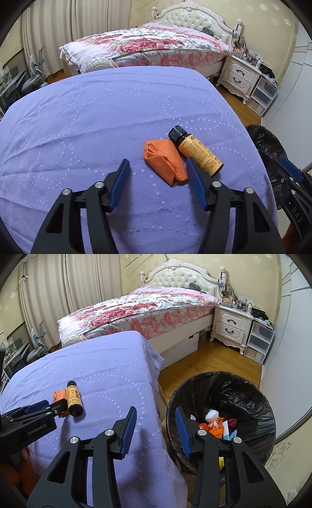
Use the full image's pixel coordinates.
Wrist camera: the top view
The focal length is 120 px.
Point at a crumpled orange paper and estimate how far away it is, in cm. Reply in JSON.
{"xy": [165, 161], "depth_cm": 11.2}
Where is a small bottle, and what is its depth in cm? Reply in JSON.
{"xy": [197, 151], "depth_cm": 11.7}
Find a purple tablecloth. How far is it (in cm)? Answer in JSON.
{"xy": [97, 121], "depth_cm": 15.7}
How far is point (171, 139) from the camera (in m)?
0.14
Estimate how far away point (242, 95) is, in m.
1.32
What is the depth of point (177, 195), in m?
0.11
